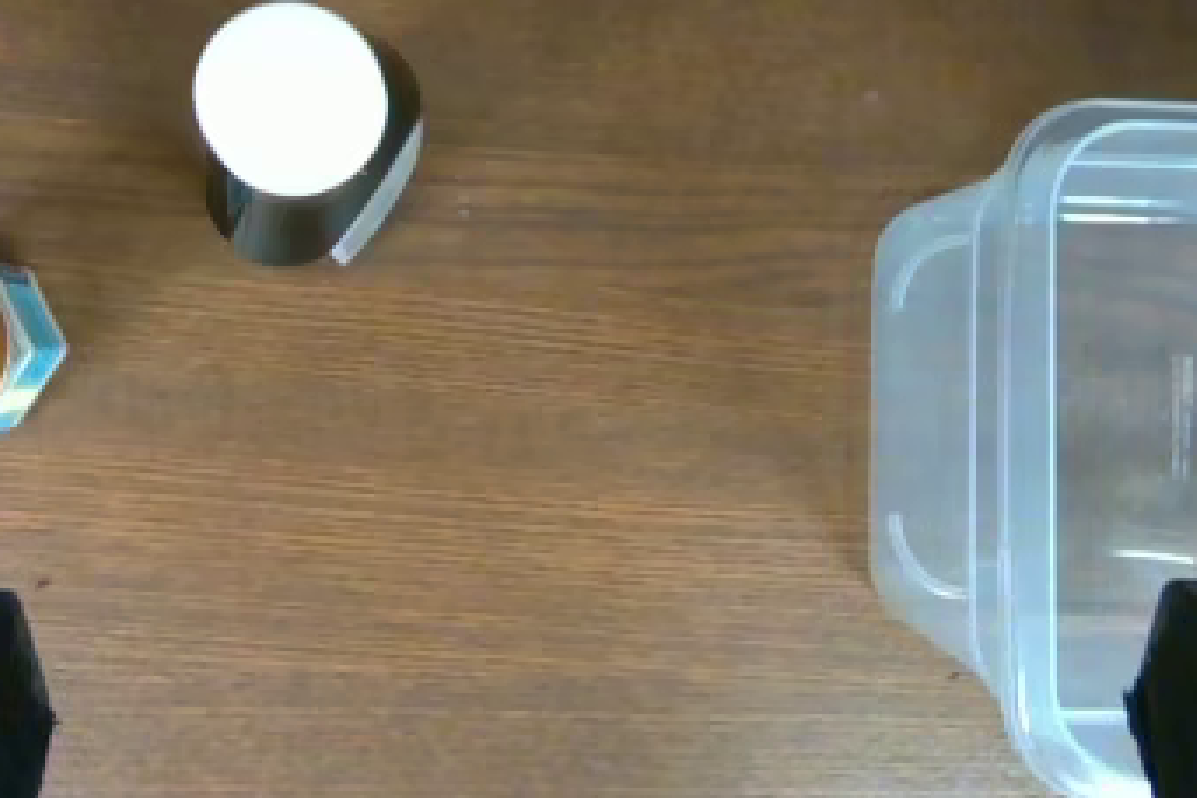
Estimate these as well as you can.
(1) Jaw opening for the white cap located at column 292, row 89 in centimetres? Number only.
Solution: 3.0
